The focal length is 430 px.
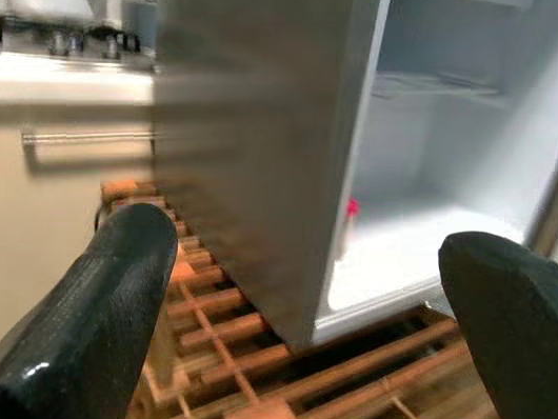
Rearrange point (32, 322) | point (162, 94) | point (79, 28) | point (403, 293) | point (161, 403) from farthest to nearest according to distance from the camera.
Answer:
point (79, 28) → point (162, 94) → point (403, 293) → point (161, 403) → point (32, 322)

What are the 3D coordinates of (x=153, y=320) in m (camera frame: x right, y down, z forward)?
(-0.025, 0.022, 0.085)

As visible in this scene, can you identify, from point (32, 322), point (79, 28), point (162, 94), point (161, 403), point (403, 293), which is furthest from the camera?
point (79, 28)

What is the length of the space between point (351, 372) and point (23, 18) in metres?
0.840

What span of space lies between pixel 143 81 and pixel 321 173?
0.417 meters

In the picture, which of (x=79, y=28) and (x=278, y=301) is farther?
(x=79, y=28)

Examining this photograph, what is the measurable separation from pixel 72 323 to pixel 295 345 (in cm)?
34.4

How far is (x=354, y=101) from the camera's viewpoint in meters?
0.298

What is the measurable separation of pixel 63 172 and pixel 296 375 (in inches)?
17.76

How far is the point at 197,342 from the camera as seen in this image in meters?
0.389

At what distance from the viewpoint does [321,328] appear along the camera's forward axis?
1.301ft

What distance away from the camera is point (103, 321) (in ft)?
0.206

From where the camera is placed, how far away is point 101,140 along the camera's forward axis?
2.059ft

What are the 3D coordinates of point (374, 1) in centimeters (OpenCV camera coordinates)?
(6.1, -13.3, 27.0)

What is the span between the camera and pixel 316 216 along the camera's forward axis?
0.328 metres

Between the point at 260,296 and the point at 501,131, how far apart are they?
1.324 feet

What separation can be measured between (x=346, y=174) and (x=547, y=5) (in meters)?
0.392

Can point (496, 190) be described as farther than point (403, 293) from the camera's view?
Yes

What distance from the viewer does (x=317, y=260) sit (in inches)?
13.87

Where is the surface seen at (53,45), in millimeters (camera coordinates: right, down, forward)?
(-348, -253, 644)

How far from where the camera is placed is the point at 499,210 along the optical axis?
594 mm

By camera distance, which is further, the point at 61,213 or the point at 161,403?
the point at 61,213

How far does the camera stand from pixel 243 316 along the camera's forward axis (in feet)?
1.429
